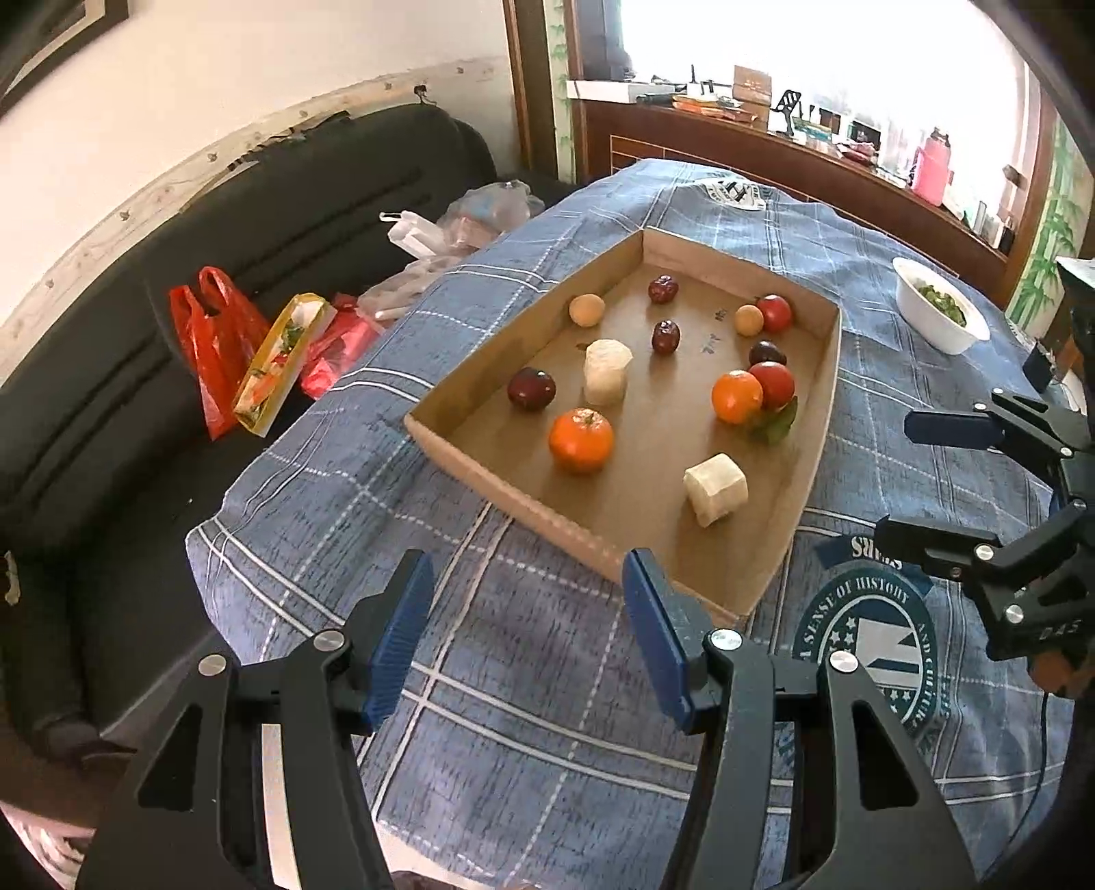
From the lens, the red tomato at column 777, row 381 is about 24 cm away.
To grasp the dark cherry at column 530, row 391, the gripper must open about 3 cm.
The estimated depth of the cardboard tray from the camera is 25 cm.
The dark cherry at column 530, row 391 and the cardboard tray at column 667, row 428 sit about 9 cm from each other.
